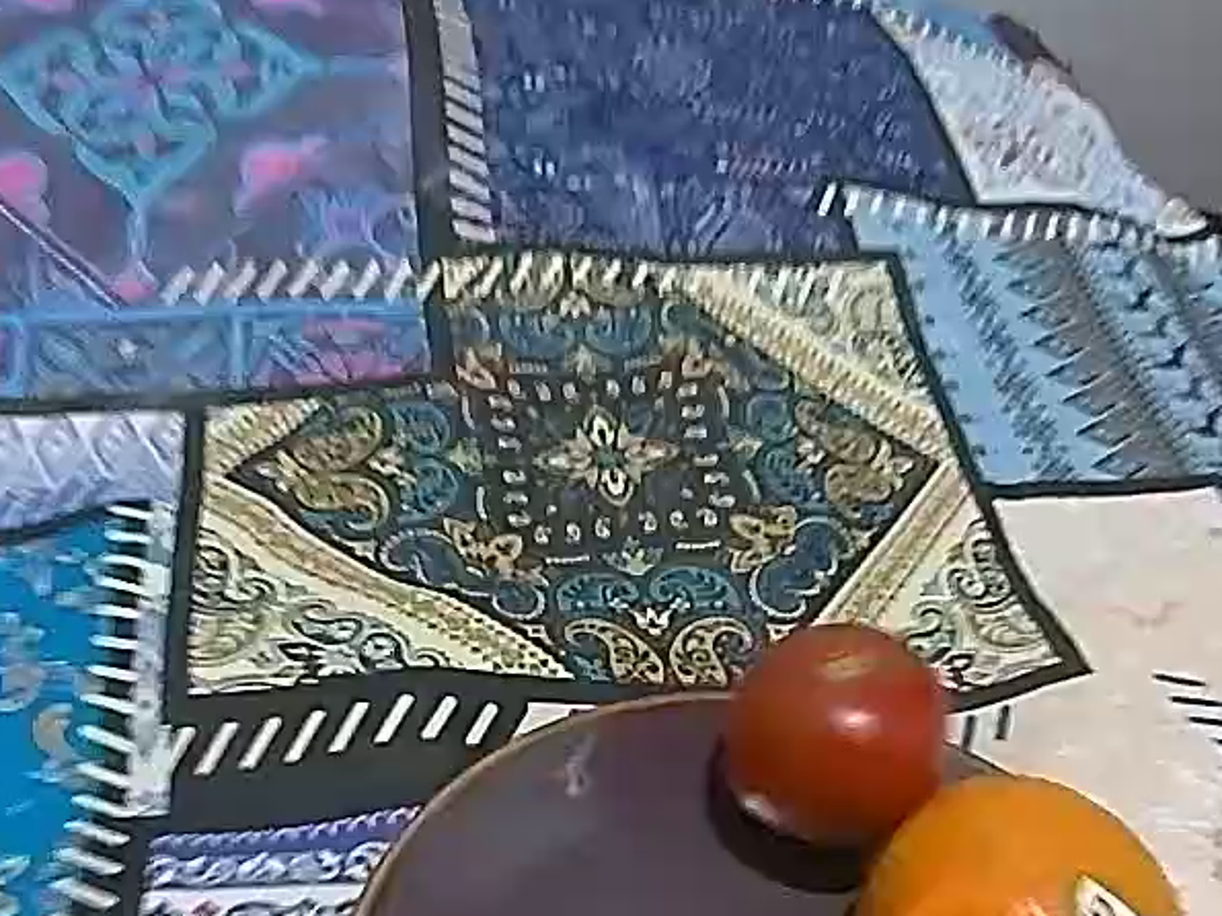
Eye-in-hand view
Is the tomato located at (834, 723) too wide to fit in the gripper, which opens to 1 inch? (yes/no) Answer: Yes
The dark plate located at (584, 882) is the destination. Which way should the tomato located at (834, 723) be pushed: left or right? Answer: left
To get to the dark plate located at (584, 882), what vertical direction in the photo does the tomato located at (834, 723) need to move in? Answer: down
